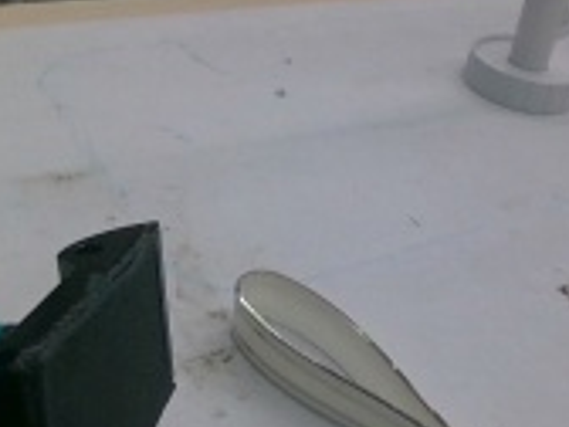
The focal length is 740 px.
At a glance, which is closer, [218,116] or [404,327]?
[404,327]

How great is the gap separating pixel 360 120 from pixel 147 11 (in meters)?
0.139

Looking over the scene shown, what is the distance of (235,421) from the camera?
0.608ft

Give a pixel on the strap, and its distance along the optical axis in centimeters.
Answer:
[360, 377], 18.3 centimeters

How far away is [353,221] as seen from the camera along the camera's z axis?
10.23 inches

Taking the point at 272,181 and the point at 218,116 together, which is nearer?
the point at 272,181

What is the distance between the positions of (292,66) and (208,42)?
0.044 metres

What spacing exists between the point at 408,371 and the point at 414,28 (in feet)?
0.850

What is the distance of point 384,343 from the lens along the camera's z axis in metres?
0.211

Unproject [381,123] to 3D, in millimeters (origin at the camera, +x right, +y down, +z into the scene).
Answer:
(43, -39, 320)

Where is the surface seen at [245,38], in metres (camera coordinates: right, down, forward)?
(-0.018, -0.087, 0.377)

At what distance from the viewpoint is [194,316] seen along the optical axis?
0.706 ft

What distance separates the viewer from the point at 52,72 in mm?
328

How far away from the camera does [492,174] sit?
0.294m

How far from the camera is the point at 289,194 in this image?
269mm

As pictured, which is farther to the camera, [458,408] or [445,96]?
[445,96]

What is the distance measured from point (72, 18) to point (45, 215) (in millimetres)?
164

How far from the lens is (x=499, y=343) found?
0.215 m
